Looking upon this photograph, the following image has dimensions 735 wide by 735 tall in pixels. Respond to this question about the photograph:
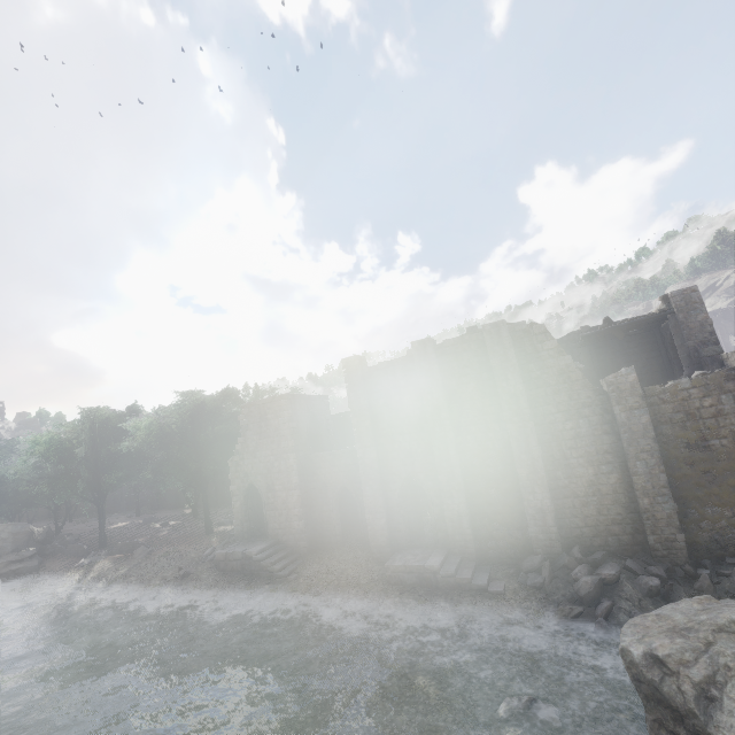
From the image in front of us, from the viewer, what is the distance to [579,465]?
18594 mm

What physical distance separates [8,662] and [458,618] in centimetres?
2243

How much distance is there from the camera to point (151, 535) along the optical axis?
105ft

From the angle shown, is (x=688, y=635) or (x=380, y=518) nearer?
(x=688, y=635)

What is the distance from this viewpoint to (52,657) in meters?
18.2

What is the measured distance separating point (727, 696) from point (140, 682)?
20.1 metres

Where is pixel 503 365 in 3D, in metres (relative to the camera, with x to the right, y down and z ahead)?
(7.46, -0.09, 20.16)

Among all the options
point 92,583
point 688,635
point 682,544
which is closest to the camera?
point 688,635

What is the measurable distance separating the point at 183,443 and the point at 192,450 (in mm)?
2642

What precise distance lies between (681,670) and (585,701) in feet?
12.9

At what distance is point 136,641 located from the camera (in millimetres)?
18562

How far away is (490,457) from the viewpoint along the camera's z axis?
2031 centimetres

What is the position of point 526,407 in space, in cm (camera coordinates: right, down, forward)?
(843, 210, 1948)

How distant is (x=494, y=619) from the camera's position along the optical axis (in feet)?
52.6

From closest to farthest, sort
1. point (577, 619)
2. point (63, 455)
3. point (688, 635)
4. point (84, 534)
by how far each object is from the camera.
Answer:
1. point (688, 635)
2. point (577, 619)
3. point (63, 455)
4. point (84, 534)

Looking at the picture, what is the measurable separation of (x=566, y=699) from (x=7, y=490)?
4765 centimetres

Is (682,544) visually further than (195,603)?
No

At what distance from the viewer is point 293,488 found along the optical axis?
993 inches

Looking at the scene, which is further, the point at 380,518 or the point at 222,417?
the point at 222,417

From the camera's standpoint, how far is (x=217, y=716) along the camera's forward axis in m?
13.1

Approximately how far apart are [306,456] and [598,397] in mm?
18504

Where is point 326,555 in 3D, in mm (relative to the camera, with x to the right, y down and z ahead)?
(-2657, 12239, 23953)

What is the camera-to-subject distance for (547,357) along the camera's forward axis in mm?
19656
